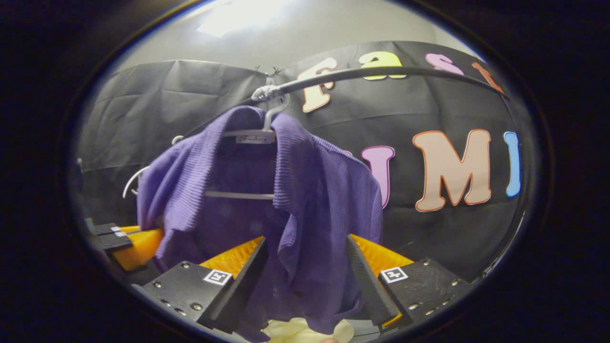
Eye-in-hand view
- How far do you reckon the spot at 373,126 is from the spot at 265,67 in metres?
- 1.019 m
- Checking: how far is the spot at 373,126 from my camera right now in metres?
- 0.524 m
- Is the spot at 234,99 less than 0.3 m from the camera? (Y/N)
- N
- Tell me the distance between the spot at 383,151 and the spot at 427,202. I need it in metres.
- 0.276 m
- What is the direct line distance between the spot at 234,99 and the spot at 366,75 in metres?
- 0.784 m
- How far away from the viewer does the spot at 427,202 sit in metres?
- 0.404 m
